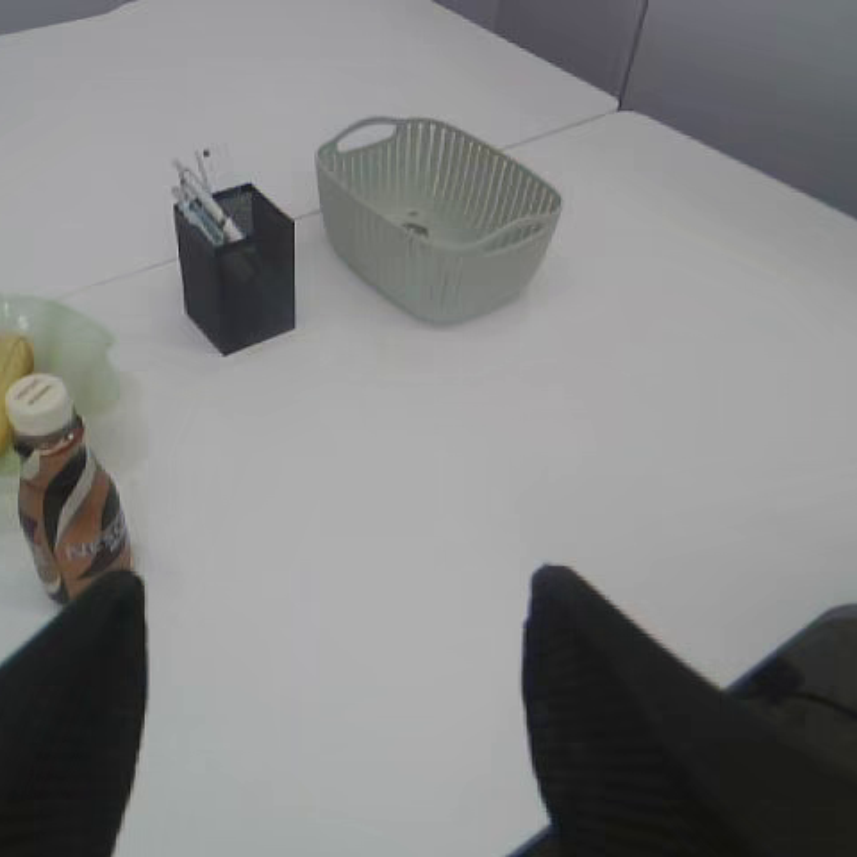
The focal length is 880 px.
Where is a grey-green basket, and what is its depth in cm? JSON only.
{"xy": [436, 218], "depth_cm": 88.2}
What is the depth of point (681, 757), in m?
0.075
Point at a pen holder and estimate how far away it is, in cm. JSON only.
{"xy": [241, 281], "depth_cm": 68.9}
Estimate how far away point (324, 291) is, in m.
0.796
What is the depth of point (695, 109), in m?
1.164
